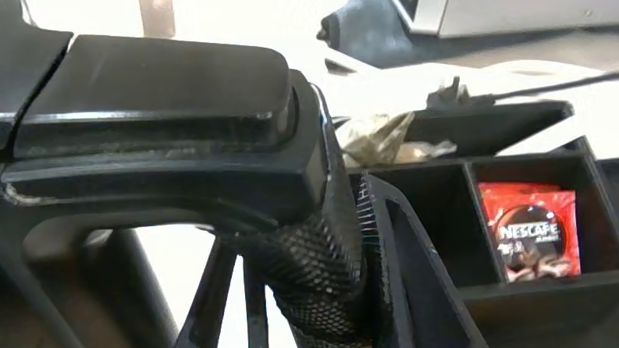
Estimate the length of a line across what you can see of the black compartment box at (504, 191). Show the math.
Real size ~ 15.6 cm
Edge pixels: (451, 112), (592, 322)
Apparent size = sqrt((592 - 451)**2 + (322 - 112)**2) = 253 px
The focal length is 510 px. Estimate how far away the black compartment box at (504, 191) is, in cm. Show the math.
Depth = focal length * real size / apparent size = 510 * 15.6 / 253 = 31.4 cm
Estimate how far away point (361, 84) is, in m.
0.49
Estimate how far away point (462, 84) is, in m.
0.45
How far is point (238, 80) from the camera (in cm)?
8.6
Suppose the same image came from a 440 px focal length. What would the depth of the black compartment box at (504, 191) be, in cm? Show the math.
Depth = focal length * real size / apparent size = 440 * 15.6 / 253 = 27.1 cm
